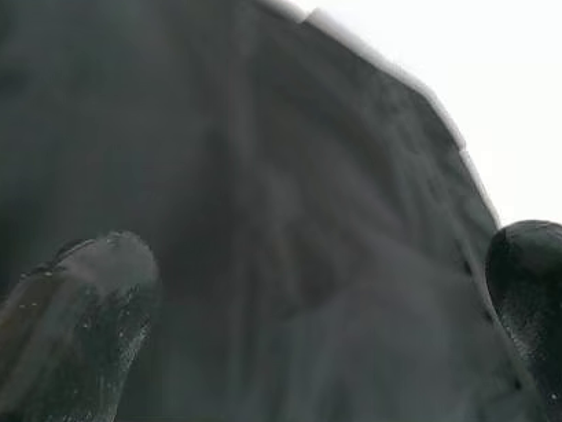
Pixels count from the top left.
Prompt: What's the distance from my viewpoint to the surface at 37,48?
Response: 266 mm

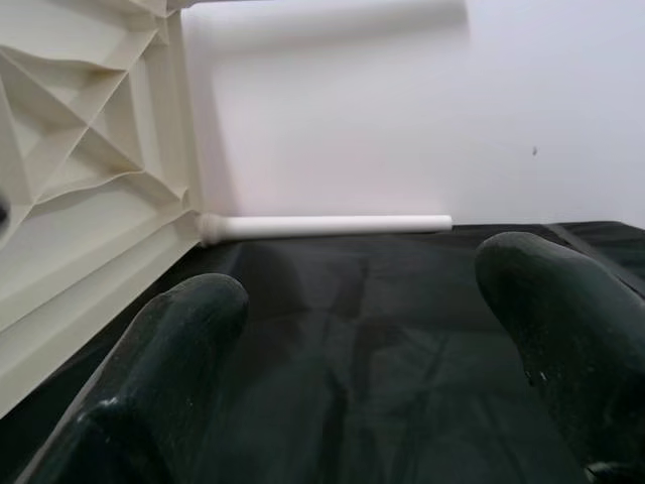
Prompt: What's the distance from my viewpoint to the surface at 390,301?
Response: 378 mm

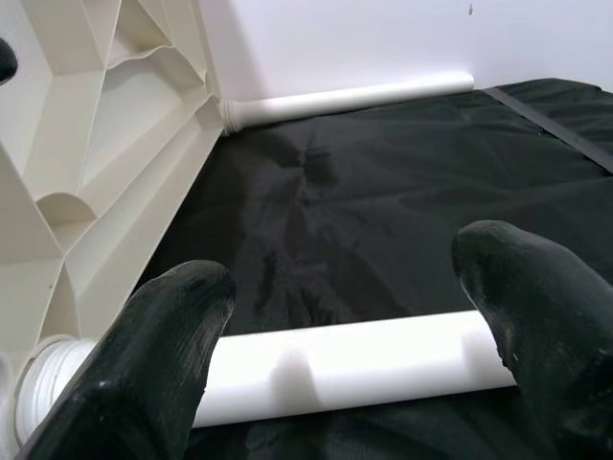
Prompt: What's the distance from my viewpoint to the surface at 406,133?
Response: 444 mm

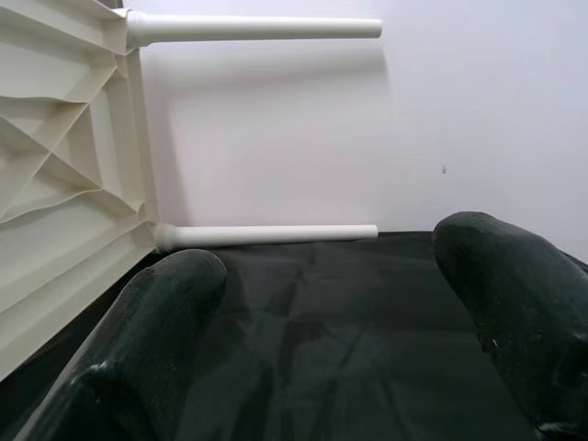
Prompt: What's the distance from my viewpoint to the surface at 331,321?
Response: 360 mm

